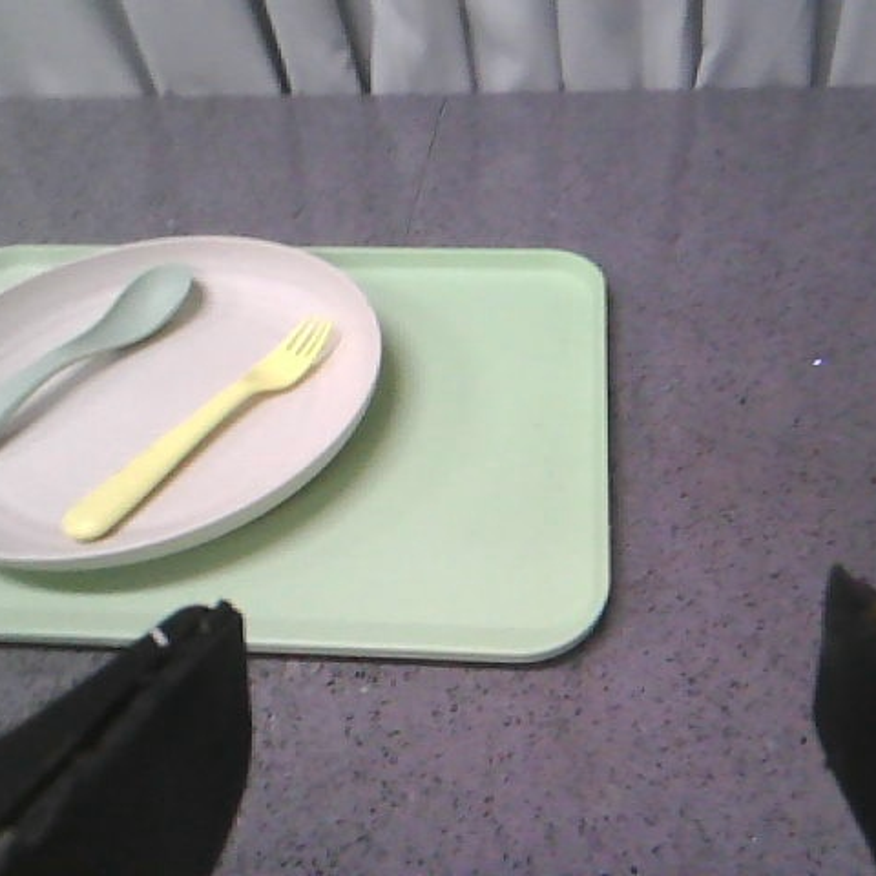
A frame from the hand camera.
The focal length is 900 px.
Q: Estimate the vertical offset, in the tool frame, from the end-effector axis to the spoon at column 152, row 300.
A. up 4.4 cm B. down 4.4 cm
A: B. down 4.4 cm
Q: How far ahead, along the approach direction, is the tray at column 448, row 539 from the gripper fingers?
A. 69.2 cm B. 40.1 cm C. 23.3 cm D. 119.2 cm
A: C. 23.3 cm
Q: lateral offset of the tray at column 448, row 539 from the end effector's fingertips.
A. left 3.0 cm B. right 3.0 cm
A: A. left 3.0 cm
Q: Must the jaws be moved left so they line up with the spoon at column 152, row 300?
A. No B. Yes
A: B. Yes
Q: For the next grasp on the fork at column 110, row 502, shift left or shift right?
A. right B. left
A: B. left
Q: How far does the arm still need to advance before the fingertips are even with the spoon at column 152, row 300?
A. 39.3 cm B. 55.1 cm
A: A. 39.3 cm
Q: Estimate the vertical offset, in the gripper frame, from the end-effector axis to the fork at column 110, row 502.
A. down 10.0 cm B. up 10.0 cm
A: A. down 10.0 cm
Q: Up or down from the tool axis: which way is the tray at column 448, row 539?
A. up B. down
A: B. down
